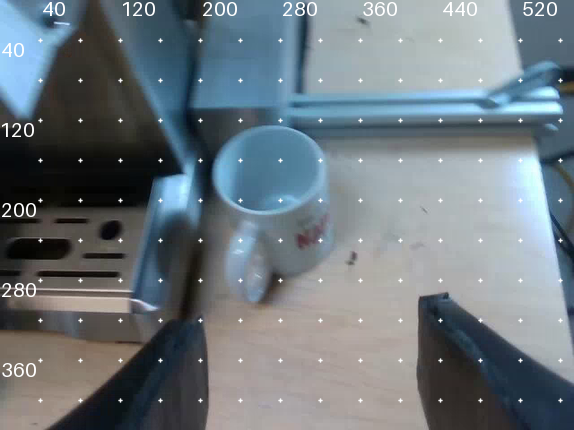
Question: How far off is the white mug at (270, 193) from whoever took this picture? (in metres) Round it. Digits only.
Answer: 0.47

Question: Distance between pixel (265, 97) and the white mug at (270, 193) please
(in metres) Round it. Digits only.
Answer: 0.08

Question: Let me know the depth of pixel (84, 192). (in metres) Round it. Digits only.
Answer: 0.46

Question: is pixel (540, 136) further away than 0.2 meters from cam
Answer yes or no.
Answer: yes

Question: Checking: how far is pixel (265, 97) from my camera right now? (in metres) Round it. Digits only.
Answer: 0.46

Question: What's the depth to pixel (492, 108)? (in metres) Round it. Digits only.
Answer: 0.49

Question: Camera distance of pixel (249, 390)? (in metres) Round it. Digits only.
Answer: 0.41

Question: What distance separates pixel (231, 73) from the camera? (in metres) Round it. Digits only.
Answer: 0.48

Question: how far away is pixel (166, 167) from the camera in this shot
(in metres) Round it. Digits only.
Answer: 0.46

